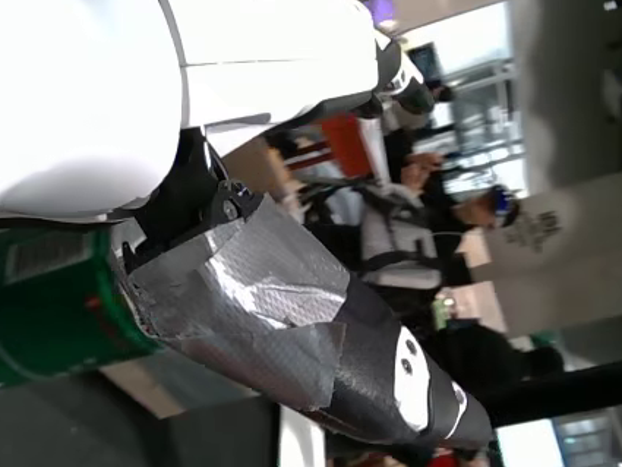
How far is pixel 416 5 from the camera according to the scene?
1682 mm

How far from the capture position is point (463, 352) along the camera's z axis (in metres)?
2.810

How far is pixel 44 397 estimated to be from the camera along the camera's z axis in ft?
0.980

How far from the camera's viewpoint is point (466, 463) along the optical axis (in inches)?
115.48

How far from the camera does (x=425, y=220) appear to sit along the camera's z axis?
218.1cm

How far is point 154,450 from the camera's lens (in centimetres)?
37.8

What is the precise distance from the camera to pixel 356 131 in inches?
54.59

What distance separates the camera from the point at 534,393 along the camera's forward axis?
65.5 centimetres
